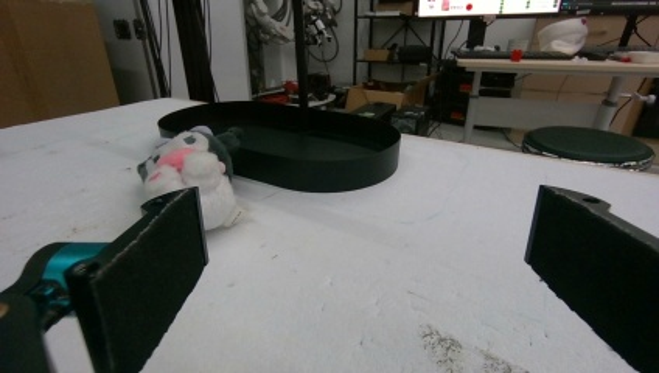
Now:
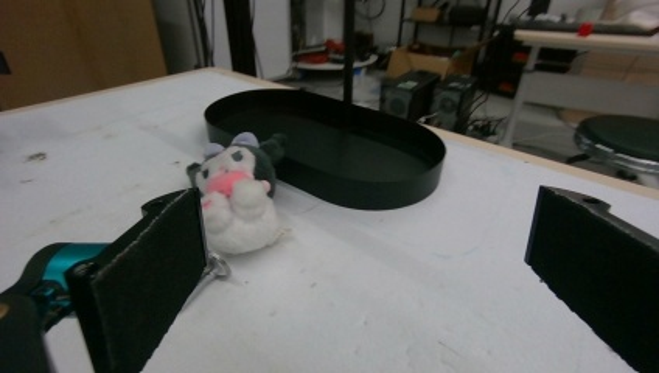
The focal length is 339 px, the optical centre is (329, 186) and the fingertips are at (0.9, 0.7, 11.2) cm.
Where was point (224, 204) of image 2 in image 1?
[175, 176]
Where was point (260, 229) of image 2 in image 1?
[214, 202]
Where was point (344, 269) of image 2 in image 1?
[306, 241]
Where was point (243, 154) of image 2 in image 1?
[196, 138]
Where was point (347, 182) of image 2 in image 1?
[306, 166]
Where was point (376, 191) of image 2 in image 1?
[337, 173]
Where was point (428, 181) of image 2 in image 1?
[385, 159]
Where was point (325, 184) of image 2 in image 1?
[284, 172]
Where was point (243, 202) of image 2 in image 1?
[195, 172]
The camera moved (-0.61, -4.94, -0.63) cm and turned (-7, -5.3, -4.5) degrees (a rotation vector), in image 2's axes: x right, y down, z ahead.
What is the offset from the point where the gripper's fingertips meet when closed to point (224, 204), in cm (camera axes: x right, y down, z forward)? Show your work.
Same point in image 1: (175, 176)
Lens distortion: small
With the camera's turn undone = (175, 176) rotated by (7, 5.3, 4.5) degrees = (213, 125)
Shift in y = 125 − 204 = -79 px
Pixels from centre = 125 − 186 = -61 px
Depth = (focal length × move down − pixels from centre × move ahead) ÷ shift = (339 × (-4.94) − (-61) × (-0.63)) ÷ (-79) = (-1674.66 − 38.43) ÷ (-79) = -1713.09 ÷ (-79) = 21.7 cm
Right of the camera = (x − centre x) × depth ÷ focal length = (224 − 329) × 21.7 ÷ 339 = -6.7 cm
Down from the camera = (y − centre y) × depth ÷ focal length = (204 − 186) × 21.7 ÷ 339 = 1.2 cm
Offset = (right, down, depth) − fingertips = (-6.7, 1.2, 21.7) − (0.9, 0.7, 11.2) = (-7.6, 0.5, 10.5) cm
Between the fingers? no
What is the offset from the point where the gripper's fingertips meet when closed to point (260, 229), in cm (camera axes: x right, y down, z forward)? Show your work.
Same point in image 1: (214, 202)
Lens distortion: small
With the camera's turn undone = (214, 202) rotated by (7, 5.3, 4.5) degrees = (248, 153)
Shift in y = 153 − 229 = -76 px
Pixels from centre = 153 − 186 = -33 px
Depth = (focal length × move down − pixels from centre × move ahead) ÷ shift = (339 × (-4.94) − (-33) × (-0.63)) ÷ (-76) = (-1674.66 − 20.79) ÷ (-76) = -1695.45 ÷ (-76) = 22.3 cm
Right of the camera = (x − centre x) × depth ÷ focal length = (260 − 329) × 22.3 ÷ 339 = -4.5 cm
Down from the camera = (y − centre y) × depth ÷ focal length = (229 − 186) × 22.3 ÷ 339 = 2.8 cm
Offset = (right, down, depth) − fingertips = (-4.5, 2.8, 22.3) − (0.9, 0.7, 11.2) = (-5.4, 2.1, 11.1) cm
Between the fingers? no
